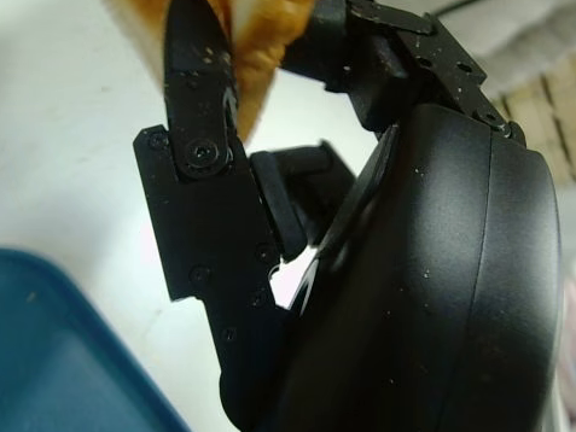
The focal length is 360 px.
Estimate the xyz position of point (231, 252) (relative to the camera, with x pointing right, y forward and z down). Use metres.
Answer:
(-0.011, 0.070, 0.007)

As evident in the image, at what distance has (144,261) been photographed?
0.647ft

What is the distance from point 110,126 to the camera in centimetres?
19.7

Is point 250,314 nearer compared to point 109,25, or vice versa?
point 250,314

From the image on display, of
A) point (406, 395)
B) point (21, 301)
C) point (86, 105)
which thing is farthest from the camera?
point (86, 105)

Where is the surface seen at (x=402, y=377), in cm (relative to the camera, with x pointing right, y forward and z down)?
(1.6, 5.2, 2.2)

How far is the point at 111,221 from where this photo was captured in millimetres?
188

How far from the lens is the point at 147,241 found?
0.201 metres

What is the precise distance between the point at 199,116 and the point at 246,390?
0.173ft

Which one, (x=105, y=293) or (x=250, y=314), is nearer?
(x=250, y=314)

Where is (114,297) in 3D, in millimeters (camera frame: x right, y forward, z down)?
(-84, 182, 39)

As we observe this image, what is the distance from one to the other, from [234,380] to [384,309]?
0.031m

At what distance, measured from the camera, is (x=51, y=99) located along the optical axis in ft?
0.586

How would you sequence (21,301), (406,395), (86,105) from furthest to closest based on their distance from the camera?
1. (86,105)
2. (21,301)
3. (406,395)

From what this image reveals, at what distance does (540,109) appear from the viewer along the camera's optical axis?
2575 mm

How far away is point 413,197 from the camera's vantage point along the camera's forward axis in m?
0.060

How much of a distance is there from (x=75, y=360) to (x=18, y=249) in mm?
53

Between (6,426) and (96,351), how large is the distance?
0.126 feet

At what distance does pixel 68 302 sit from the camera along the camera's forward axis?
163 mm

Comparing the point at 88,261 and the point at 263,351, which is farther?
the point at 88,261

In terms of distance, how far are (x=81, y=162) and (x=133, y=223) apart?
0.130 feet

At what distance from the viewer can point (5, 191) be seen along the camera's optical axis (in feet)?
0.515

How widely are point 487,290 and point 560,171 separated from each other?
344.6 cm
